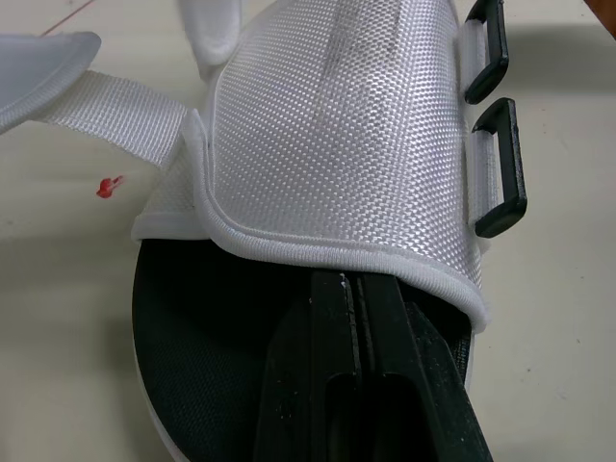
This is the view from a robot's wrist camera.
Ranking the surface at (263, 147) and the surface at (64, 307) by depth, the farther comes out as the surface at (64, 307).
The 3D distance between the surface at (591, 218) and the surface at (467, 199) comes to 7.6cm.
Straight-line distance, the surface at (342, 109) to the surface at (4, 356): 11.9cm.
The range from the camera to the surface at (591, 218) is 13.5cm.
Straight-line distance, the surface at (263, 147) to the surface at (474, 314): 6.4cm.
